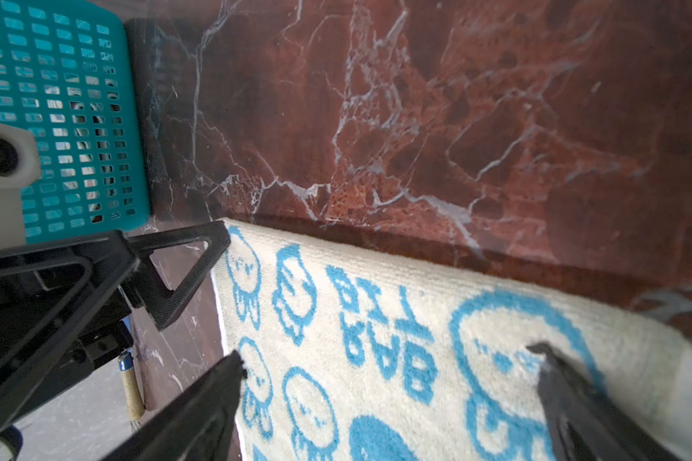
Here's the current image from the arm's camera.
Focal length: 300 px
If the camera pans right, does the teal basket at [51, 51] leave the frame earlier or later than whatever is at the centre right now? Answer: earlier
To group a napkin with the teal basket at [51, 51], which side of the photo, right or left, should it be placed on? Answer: left
